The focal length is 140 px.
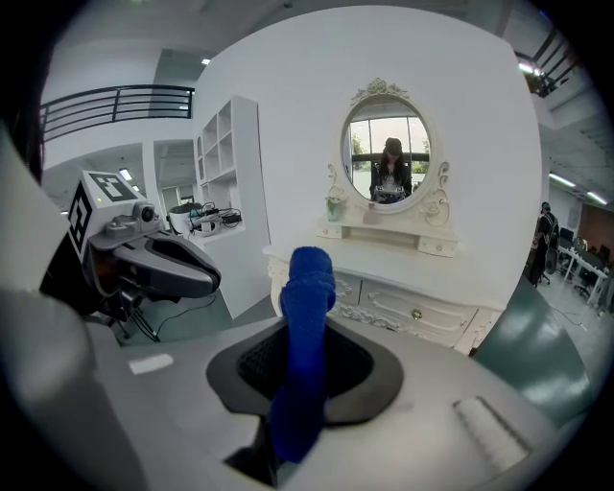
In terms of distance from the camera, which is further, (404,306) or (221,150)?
(221,150)

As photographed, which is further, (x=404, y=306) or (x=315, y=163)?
(x=315, y=163)

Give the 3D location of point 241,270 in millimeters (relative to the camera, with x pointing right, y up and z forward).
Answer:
(-576, -224, 1181)

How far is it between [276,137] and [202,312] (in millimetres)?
1750

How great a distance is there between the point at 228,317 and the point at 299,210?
45.78 inches

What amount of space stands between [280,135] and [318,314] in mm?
1258

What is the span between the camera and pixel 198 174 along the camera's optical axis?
1.495 meters

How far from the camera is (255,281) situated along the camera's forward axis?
1.325m

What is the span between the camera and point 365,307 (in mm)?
501

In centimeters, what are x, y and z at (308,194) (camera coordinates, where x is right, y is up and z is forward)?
(0.4, 35.9, 98.8)

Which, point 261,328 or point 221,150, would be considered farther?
point 221,150

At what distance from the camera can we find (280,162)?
103.5cm

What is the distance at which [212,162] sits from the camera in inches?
51.26

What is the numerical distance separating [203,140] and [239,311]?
1.832 m

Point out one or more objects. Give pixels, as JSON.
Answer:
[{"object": "oval mirror", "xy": [388, 160]}]

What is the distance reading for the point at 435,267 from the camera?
43.9 centimetres

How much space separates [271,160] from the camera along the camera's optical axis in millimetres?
1077

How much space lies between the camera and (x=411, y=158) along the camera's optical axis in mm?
566
